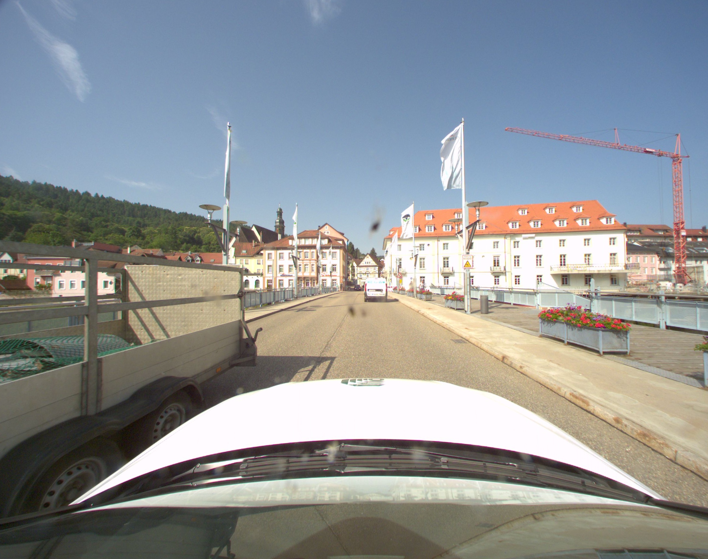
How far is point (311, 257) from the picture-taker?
206 ft

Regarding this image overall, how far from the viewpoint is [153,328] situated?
407 cm

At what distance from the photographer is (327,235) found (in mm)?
72383

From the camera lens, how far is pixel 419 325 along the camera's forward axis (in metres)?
8.84

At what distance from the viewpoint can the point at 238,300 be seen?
13.1ft

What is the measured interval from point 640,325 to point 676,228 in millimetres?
78023

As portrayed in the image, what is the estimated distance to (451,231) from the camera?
170 feet

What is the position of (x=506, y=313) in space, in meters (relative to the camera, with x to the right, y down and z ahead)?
(6.30, 1.48, 11.31)

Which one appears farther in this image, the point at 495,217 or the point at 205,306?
the point at 495,217

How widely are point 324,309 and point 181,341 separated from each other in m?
11.3

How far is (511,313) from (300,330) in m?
8.88

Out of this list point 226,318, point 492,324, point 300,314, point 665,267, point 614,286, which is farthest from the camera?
point 665,267

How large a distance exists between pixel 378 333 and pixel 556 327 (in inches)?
167

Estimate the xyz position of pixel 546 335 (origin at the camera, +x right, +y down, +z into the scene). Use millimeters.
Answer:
(4680, 1412, 6606)

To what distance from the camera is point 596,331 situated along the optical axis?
5.10m

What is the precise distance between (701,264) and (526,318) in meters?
101

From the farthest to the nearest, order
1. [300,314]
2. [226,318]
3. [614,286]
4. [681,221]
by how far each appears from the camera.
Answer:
1. [681,221]
2. [614,286]
3. [300,314]
4. [226,318]

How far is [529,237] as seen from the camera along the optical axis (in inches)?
1894

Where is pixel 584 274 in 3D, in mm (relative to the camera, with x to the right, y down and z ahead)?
(39177, -624, 46068)

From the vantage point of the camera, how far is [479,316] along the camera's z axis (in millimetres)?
10181

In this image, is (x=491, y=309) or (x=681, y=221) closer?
(x=491, y=309)

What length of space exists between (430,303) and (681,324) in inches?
414

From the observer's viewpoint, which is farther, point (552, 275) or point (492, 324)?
point (552, 275)
